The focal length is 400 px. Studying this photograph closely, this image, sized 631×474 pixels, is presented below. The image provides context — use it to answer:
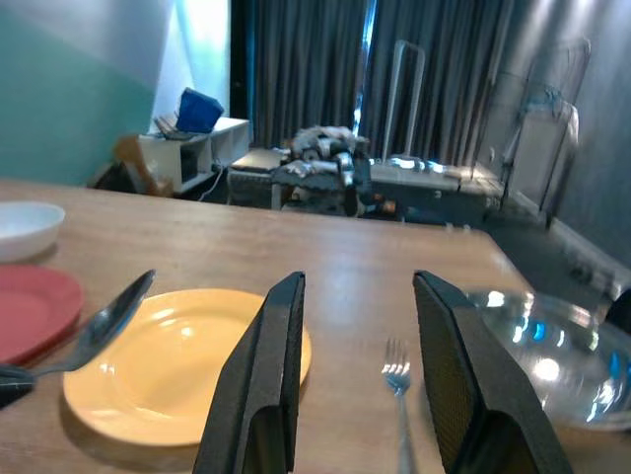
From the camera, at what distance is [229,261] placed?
1.848 feet

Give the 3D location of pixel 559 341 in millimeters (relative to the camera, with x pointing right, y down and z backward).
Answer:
(206, 91, -336)

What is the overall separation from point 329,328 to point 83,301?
25.9cm

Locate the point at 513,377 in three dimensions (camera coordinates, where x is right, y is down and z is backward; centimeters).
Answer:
(3.5, 2.6, -7.1)

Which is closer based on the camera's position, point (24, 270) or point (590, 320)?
point (590, 320)

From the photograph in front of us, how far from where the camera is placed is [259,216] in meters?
0.756

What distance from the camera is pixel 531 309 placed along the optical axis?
356mm

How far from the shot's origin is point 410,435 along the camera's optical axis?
0.975 feet

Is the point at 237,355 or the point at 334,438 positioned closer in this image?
the point at 237,355

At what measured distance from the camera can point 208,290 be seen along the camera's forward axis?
1.448 feet

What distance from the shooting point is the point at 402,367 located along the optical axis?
37.0 centimetres

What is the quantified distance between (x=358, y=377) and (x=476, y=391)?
0.305m

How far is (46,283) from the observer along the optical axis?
440 millimetres

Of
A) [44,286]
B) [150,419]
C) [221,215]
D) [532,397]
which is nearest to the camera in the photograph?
[532,397]

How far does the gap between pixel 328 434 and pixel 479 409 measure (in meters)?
0.258

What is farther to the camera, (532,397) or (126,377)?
(126,377)

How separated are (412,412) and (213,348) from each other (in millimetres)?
184

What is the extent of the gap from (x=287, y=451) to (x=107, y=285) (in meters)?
0.468

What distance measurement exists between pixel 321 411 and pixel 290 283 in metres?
0.255

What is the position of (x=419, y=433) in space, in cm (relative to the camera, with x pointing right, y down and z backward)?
(7.8, 15.1, -30.1)

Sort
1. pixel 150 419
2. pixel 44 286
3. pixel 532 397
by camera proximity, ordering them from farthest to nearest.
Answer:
pixel 44 286 → pixel 150 419 → pixel 532 397

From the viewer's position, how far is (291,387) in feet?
0.239

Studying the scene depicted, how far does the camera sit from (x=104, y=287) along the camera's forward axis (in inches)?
18.32
